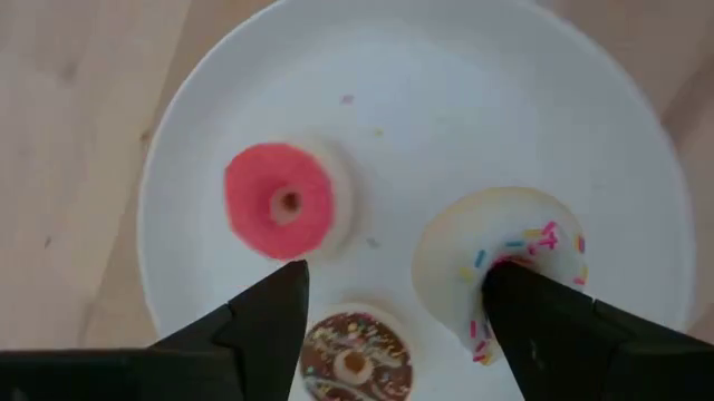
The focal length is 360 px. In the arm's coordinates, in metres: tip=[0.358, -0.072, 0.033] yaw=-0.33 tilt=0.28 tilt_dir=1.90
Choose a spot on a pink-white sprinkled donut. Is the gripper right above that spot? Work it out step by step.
Pink-white sprinkled donut: pixel (452, 251)
Where the gripper would land: (401, 238)
Error right in the image ≈ 0.018 m
Error up in the image ≈ 0.003 m
Image right, in the arm's axes = (cos(yaw), sin(yaw)) = (cos(-0.33), sin(-0.33)) = (0.946, -0.324)
Image up, in the arm's axes = (-sin(yaw), cos(yaw)) = (0.324, 0.946)
Move = error right * image right + error up * image up = 0.018 * (0.946, -0.324) + 0.003 * (0.324, 0.946) = (0.018, -0.003) m
New position = tip + move = (0.358, -0.072) + (0.018, -0.003) = (0.376, -0.075) m
Length of the move = sqrt(0.018^2 + (-0.003)^2) = 0.018 m
Lined up (within 0.02 m)? 0.018 < 0.02, so yes
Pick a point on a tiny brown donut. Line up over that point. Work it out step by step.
Tiny brown donut: pixel (355, 354)
Where the gripper would land: (401, 238)
Error right in the image ≈ -0.017 m
Error up in the image ≈ -0.046 m
Image right, in the arm's axes = (cos(yaw), sin(yaw)) = (cos(-0.33), sin(-0.33)) = (0.946, -0.324)
Image up, in the arm's axes = (-sin(yaw), cos(yaw)) = (0.324, 0.946)
Move = error right * image right + error up * image up = -0.017 * (0.946, -0.324) + (-0.046) * (0.324, 0.946) = (-0.031, -0.038) m
New position = tip + move = (0.358, -0.072) + (-0.031, -0.038) = (0.327, -0.110) m
Length of the move = sqrt((-0.031)^2 + (-0.038)^2) = 0.049 m
Lined up to begin with (within 0.02 m)? 0.049 >= 0.02, so no
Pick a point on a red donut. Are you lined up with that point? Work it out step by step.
Red donut: pixel (281, 203)
Where the gripper would land: (401, 238)
Error right in the image ≈ -0.045 m
Error up in the image ≈ 0.016 m
Image right, in the arm's axes = (cos(yaw), sin(yaw)) = (cos(-0.33), sin(-0.33)) = (0.946, -0.324)
Image up, in the arm's axes = (-sin(yaw), cos(yaw)) = (0.324, 0.946)
Move = error right * image right + error up * image up = -0.045 * (0.946, -0.324) + 0.016 * (0.324, 0.946) = (-0.037, 0.030) m
New position = tip + move = (0.358, -0.072) + (-0.037, 0.030) = (0.321, -0.042) m
Length of the move = sqrt((-0.037)^2 + 0.030^2) = 0.048 m
Lined up (within 0.02 m)? 0.048 >= 0.02, so no
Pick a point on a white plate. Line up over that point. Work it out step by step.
White plate: pixel (625, 167)
Where the gripper would land: (401, 238)
Error right in the image ≈ 0.076 m
Error up in the image ≈ 0.030 m
Image right, in the arm's axes = (cos(yaw), sin(yaw)) = (cos(-0.33), sin(-0.33)) = (0.946, -0.324)
Image up, in the arm's axes = (-sin(yaw), cos(yaw)) = (0.324, 0.946)
Move = error right * image right + error up * image up = 0.076 * (0.946, -0.324) + 0.030 * (0.324, 0.946) = (0.082, 0.004) m
New position = tip + move = (0.358, -0.072) + (0.082, 0.004) = (0.440, -0.068) m
Length of the move = sqrt(0.082^2 + 0.004^2) = 0.082 m
Lined up to begin with (within 0.02 m)? 0.082 >= 0.02, so no
